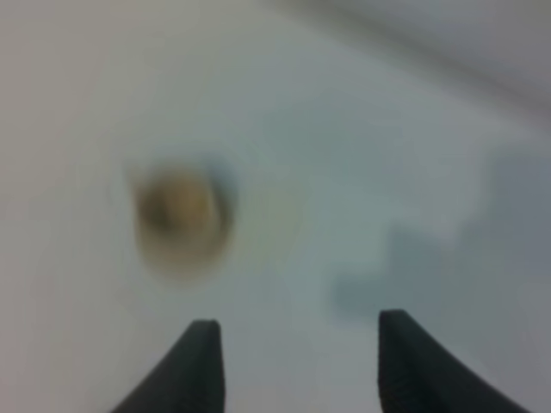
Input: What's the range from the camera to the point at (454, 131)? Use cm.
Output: 42.5
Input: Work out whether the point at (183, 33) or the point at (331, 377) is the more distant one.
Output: point at (183, 33)
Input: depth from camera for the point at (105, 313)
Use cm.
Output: 37.2
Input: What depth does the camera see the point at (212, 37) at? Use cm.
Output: 45.5
